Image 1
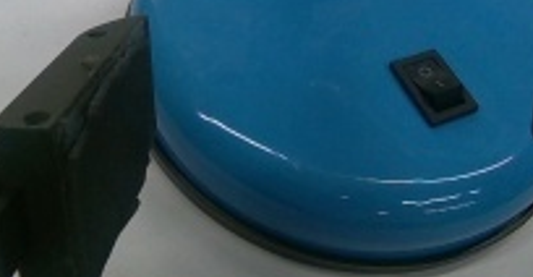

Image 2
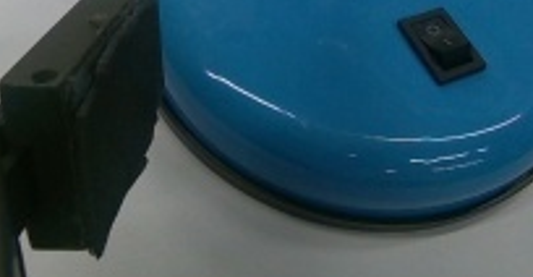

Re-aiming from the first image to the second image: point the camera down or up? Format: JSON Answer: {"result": "down"}
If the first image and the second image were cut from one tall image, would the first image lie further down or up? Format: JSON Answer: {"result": "up"}
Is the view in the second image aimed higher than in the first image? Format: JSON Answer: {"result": "no"}
